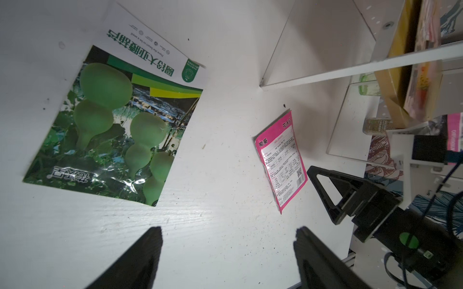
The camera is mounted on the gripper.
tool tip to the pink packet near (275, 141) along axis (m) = 0.22
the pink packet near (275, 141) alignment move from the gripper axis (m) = right 0.09, then down 0.05
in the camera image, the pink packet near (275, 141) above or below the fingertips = above
